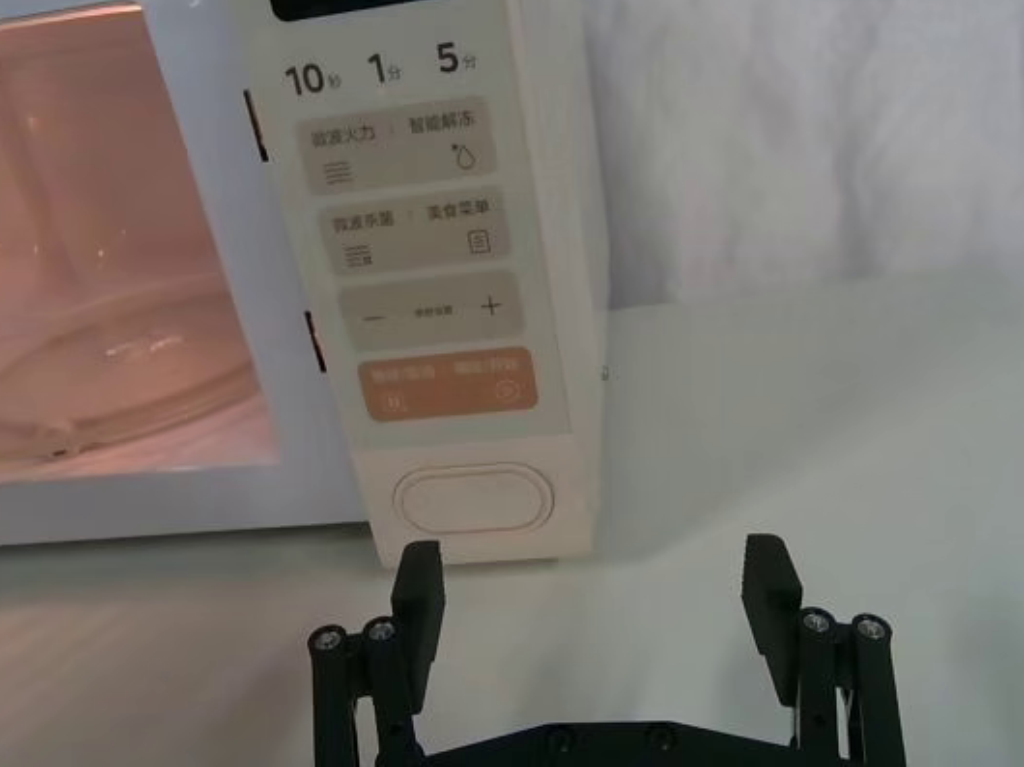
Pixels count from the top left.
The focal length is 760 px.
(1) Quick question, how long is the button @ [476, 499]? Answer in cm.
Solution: I make the button @ [476, 499] about 5.7 centimeters.
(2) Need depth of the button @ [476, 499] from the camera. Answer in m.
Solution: The button @ [476, 499] sits about 0.267 meters away.
